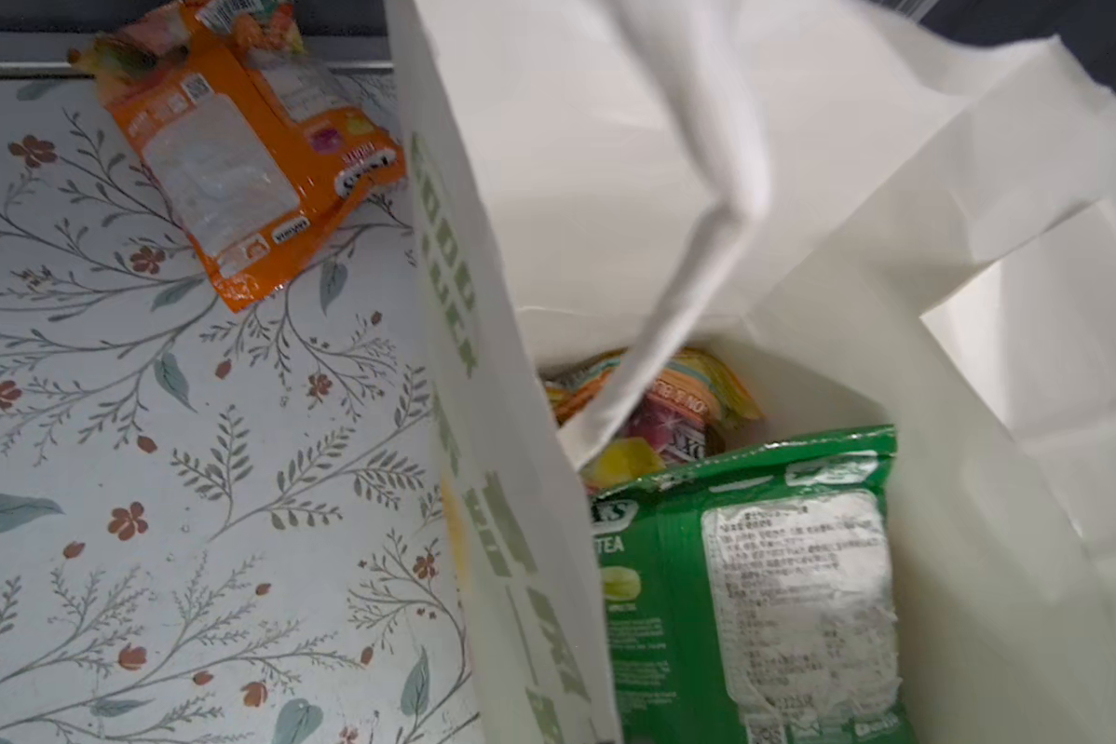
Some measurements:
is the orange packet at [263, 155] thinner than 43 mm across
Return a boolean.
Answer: false
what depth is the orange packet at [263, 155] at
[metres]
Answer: Its depth is about 0.345 m.
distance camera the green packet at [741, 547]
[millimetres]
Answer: Depth: 199 mm.
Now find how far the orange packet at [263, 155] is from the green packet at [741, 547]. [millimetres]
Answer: The distance is about 328 mm.
